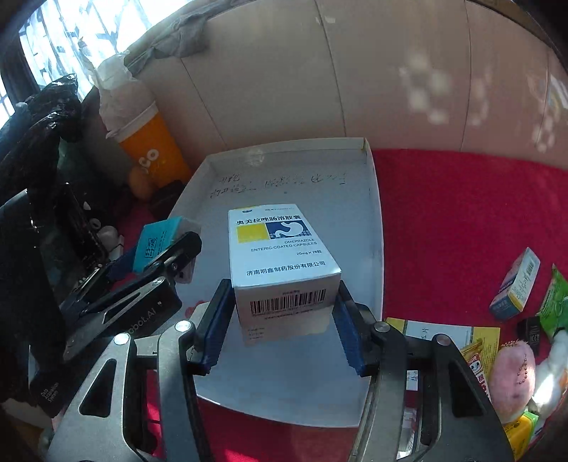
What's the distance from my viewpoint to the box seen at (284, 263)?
104mm

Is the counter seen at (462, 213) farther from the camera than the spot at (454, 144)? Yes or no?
No

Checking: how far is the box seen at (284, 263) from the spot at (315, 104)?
252mm

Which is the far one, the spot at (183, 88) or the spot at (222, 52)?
The spot at (183, 88)

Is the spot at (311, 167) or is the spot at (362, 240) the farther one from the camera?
The spot at (311, 167)

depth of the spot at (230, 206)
304mm

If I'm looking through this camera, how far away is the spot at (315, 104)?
263mm

